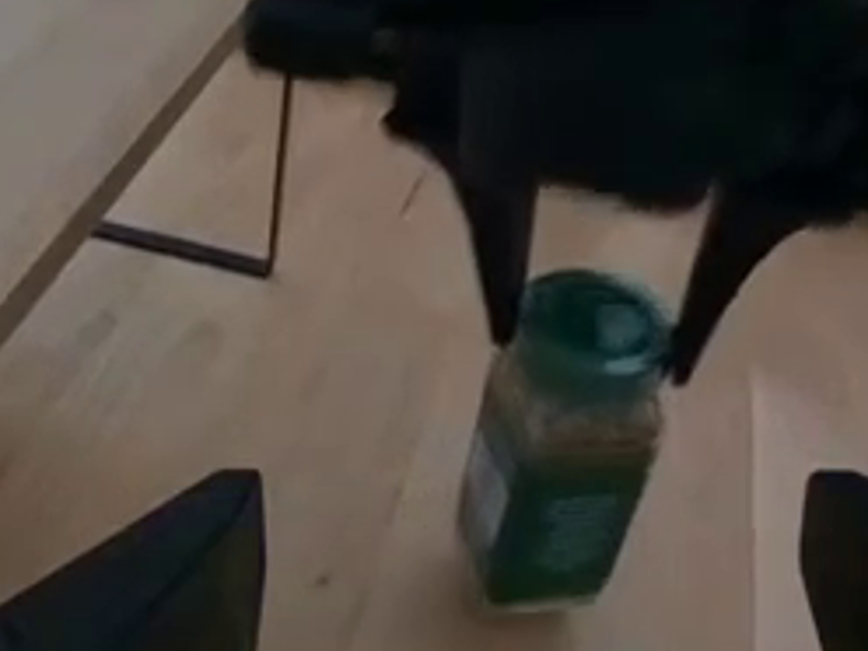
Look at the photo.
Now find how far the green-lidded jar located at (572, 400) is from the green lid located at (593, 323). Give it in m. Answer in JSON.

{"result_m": 0.022}

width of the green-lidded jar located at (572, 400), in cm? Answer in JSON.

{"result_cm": 4.9}

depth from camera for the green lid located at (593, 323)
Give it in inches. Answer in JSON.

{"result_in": 12.2}

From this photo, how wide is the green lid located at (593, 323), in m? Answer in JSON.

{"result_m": 0.040}

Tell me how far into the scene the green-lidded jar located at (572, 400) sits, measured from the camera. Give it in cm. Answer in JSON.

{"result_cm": 30.4}

